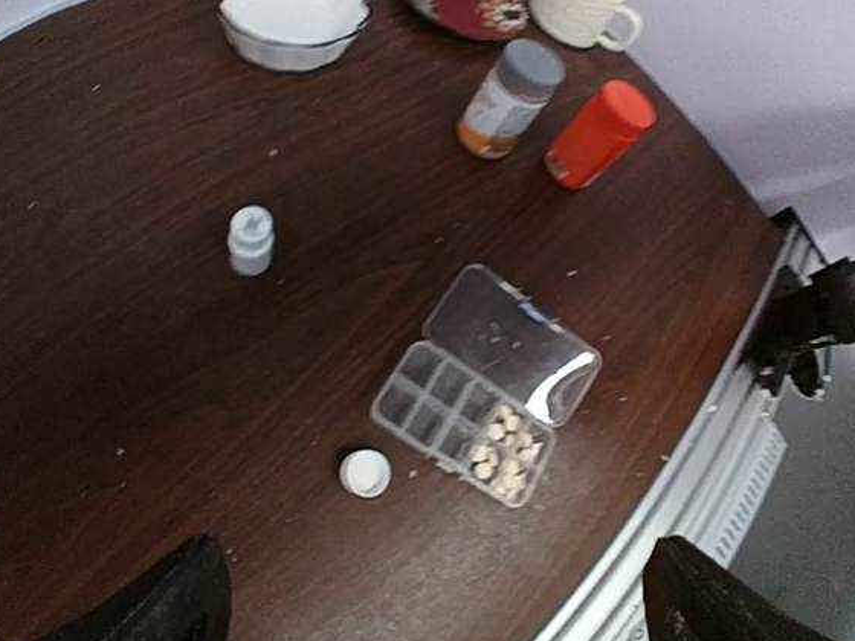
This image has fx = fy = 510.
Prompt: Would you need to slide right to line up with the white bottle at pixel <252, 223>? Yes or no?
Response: no

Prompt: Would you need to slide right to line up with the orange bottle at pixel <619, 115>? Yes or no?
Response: yes

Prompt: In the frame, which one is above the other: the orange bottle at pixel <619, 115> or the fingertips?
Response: the orange bottle at pixel <619, 115>

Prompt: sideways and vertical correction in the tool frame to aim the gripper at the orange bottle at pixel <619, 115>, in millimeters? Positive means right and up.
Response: [146, 72]

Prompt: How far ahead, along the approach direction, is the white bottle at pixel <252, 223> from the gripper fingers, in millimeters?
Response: 237

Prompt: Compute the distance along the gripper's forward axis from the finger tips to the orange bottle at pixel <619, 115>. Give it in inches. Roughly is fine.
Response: 14

